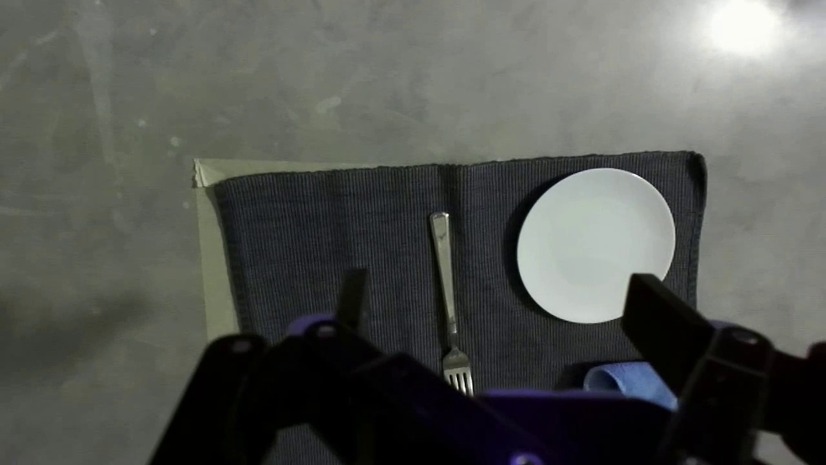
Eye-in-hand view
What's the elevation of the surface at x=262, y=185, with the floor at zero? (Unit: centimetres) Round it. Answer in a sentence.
The surface at x=262, y=185 is 0 cm above the floor.
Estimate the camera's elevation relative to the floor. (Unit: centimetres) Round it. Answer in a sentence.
The lens's height over the floor is 41 cm.
